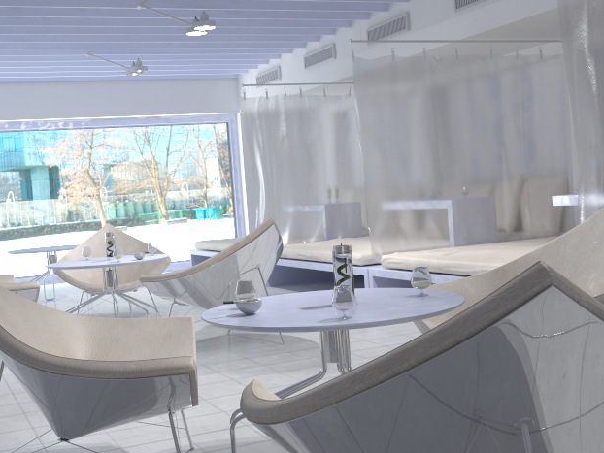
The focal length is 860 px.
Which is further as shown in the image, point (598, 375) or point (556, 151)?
point (556, 151)

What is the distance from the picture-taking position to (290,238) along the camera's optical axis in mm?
8476

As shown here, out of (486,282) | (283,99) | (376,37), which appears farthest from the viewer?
(283,99)

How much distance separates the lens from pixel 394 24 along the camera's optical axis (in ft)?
25.0

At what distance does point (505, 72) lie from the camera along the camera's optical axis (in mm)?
6885

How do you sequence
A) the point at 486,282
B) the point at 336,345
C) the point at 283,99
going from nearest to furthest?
the point at 336,345 → the point at 486,282 → the point at 283,99

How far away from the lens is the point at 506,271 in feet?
11.9

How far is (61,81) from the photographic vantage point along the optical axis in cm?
1031

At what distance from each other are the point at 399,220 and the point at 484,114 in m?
1.13

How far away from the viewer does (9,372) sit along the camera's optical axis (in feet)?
15.8

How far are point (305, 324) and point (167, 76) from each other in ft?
29.2

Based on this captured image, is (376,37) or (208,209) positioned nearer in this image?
(376,37)

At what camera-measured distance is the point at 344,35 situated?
27.9ft

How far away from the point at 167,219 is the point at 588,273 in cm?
989

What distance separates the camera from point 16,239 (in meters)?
11.8

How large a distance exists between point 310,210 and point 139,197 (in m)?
4.61

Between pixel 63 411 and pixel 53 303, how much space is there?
6094 millimetres

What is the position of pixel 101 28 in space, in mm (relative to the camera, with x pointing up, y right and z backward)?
(1791, -1812, -7698)

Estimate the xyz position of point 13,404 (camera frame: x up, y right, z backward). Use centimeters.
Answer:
(-84, -136, -400)

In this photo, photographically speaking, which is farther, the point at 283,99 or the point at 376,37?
the point at 283,99

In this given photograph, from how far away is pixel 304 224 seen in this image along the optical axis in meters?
8.61

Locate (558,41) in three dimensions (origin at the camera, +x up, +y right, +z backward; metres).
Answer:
(1.51, 2.09, -7.08)

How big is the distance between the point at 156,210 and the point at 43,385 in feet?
34.1
